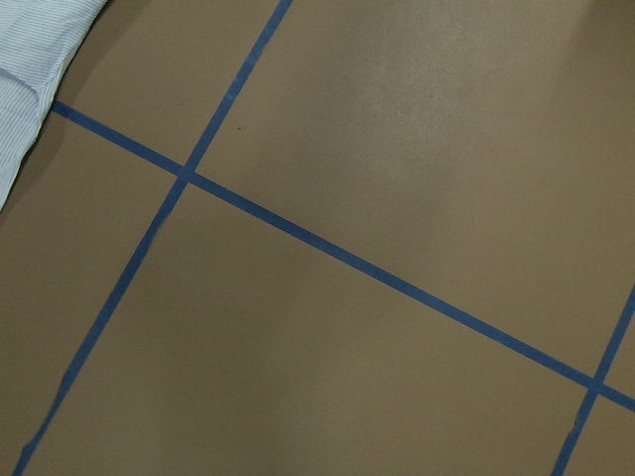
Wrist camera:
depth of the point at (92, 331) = 14.9 inches
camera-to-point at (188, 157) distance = 15.5 inches
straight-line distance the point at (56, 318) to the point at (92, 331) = 1.3 inches
